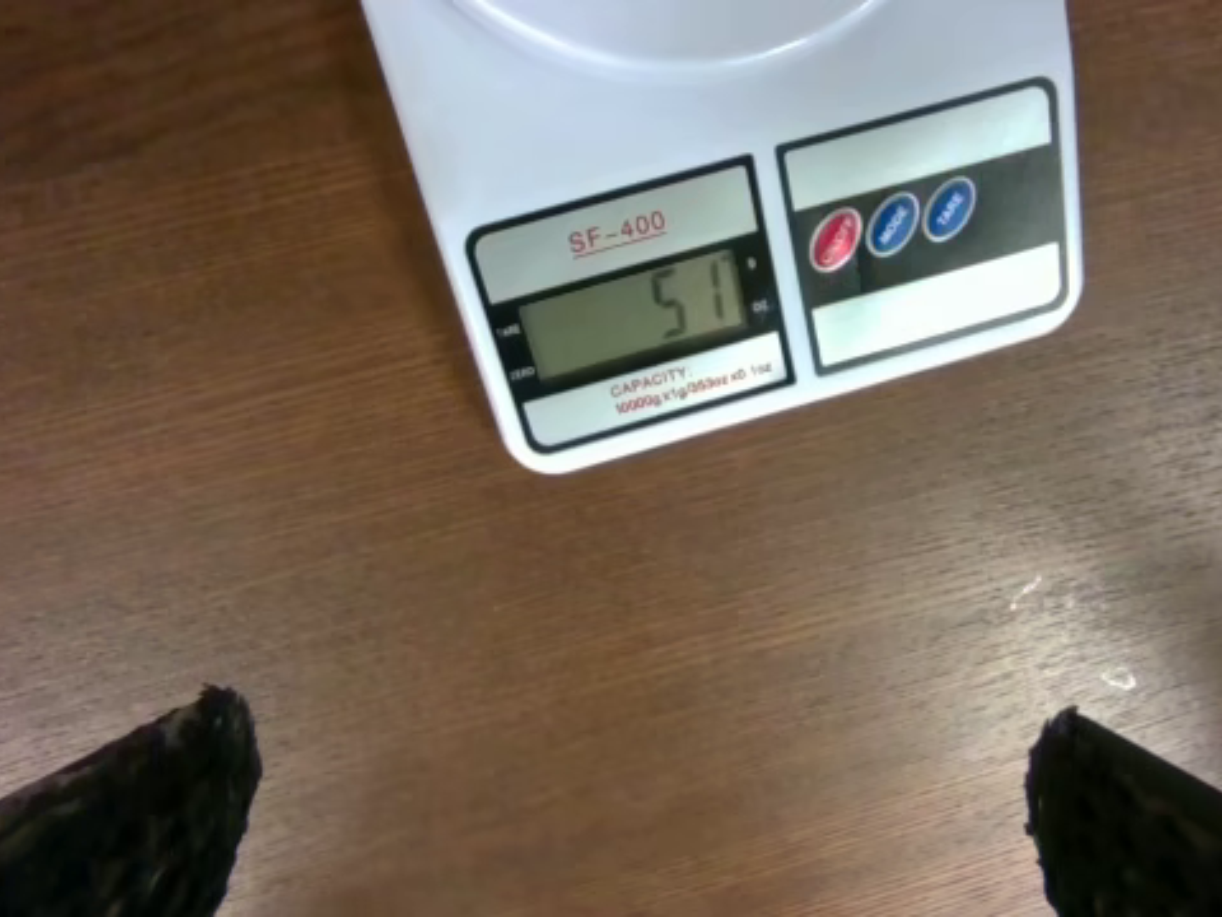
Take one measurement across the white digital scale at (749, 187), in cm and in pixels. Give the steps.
Physical size ≈ 15.6 cm
Edge pixels: (436, 236), (1080, 236)
Apparent size = 1080 − 436 = 644 px
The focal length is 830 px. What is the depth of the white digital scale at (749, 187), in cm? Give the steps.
Distance = focal length × physical size / apparent size = 830 × 15.6 / 644 = 20.1 cm
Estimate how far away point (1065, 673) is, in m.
0.251
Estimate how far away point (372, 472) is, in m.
0.216
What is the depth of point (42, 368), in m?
0.202
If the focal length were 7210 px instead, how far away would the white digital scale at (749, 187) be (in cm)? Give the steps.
Distance = focal length × physical size / apparent size = 7210 × 15.6 / 644 = 174.7 cm
